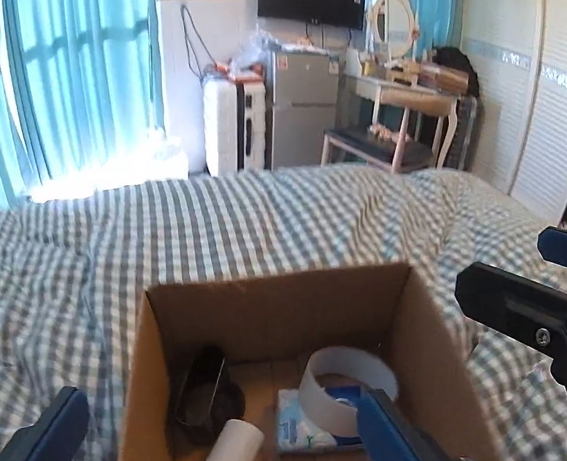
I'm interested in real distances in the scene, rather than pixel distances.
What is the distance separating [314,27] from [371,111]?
2.147 feet

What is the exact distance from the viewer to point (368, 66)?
2.10 m

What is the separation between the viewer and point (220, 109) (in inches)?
69.88

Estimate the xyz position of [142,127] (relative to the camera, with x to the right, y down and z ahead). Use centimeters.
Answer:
(-87.5, -69.8, 213.7)

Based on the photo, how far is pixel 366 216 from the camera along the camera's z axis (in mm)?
523

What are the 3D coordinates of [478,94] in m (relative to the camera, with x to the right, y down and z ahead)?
(1.542, -1.102, 2.357)

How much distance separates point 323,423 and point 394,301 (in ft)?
0.40

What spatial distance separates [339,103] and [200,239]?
6.518 ft

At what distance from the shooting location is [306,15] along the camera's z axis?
1969 mm

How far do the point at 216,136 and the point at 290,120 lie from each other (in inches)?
16.37

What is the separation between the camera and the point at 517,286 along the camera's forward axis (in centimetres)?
9.3

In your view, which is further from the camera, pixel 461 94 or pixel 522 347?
pixel 461 94

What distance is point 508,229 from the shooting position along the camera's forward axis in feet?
1.61

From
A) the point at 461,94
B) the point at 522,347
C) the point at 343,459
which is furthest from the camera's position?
the point at 461,94

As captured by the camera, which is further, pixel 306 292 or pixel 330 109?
pixel 330 109

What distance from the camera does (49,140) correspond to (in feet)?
6.08

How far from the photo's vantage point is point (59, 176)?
78.44 inches

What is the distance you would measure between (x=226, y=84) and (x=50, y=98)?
1.09 metres

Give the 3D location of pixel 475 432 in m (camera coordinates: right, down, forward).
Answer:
(0.129, 0.118, 0.178)

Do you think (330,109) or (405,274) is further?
(330,109)

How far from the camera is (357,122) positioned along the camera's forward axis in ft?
7.68

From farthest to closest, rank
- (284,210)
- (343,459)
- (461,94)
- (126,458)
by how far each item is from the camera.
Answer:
(461,94) → (284,210) → (343,459) → (126,458)

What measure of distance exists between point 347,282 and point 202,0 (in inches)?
83.37
